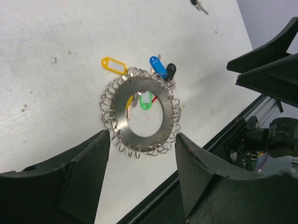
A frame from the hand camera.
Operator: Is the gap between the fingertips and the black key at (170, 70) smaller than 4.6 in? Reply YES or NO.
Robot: NO
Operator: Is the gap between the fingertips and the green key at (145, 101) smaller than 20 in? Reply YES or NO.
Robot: YES
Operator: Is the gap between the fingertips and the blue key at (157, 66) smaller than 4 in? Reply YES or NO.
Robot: NO
